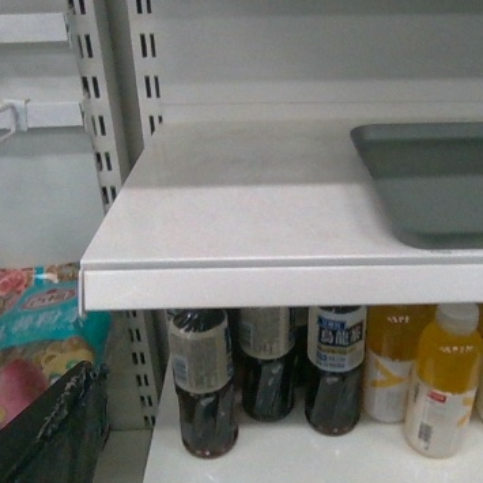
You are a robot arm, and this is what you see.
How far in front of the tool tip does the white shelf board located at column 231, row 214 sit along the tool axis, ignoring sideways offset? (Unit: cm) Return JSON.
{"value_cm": 34.6}
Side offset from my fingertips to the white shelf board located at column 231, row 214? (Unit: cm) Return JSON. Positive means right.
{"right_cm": -4.0}
